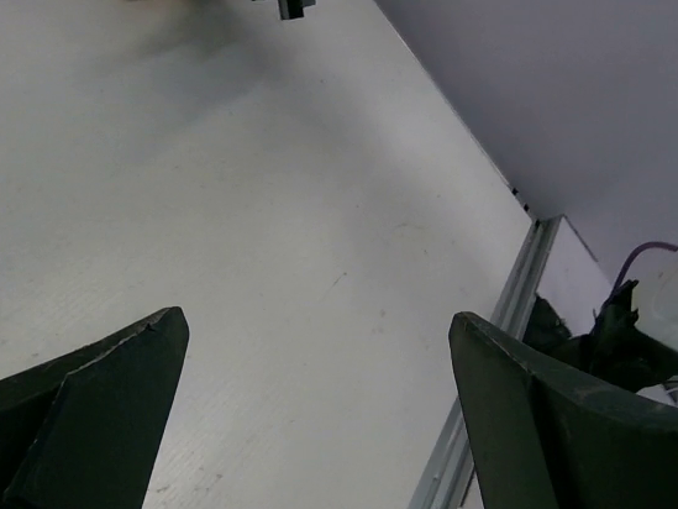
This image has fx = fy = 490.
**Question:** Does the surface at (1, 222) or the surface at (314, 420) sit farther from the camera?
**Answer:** surface at (314, 420)

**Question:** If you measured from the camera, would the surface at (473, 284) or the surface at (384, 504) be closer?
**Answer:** surface at (384, 504)

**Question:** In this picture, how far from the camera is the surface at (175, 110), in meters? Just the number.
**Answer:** 0.355

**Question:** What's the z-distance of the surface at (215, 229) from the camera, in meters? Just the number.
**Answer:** 0.339

